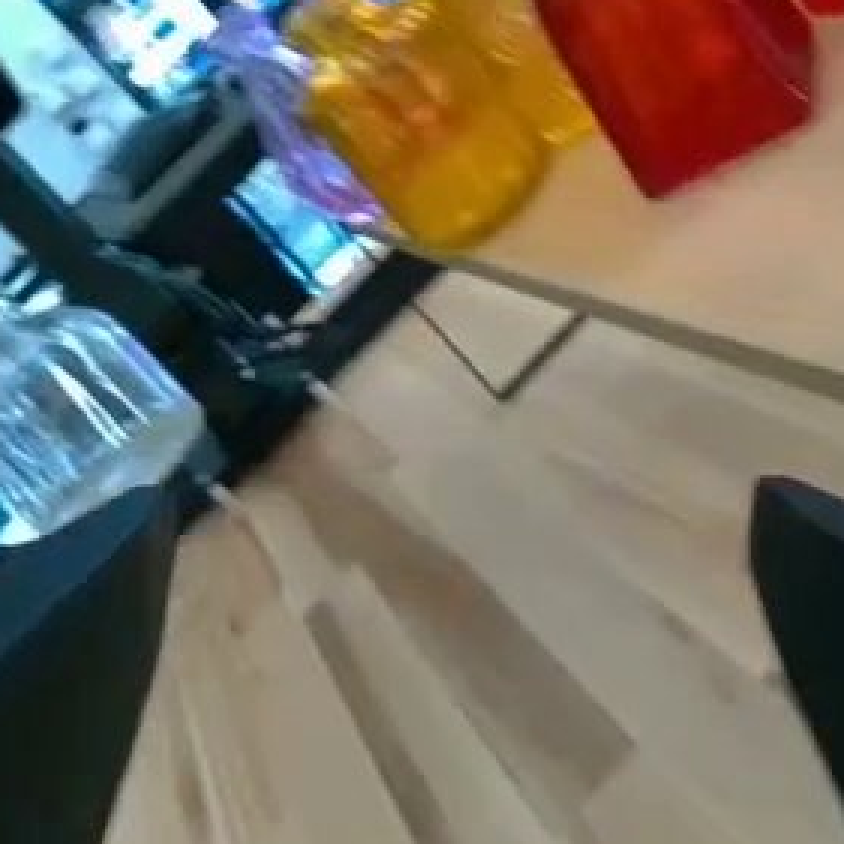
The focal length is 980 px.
**Question:** If the yellow vase at (406, 115) and the red vase at (674, 25) traded places in a tray, with the yellow vase at (406, 115) moving to where the red vase at (674, 25) is, which way in the image would the yellow vase at (406, 115) move, left or right?
**Answer:** Right.

**Question:** To drag the yellow vase at (406, 115) away from the red vase at (674, 25), should I pull it leftward in the picture?
**Answer:** Yes.

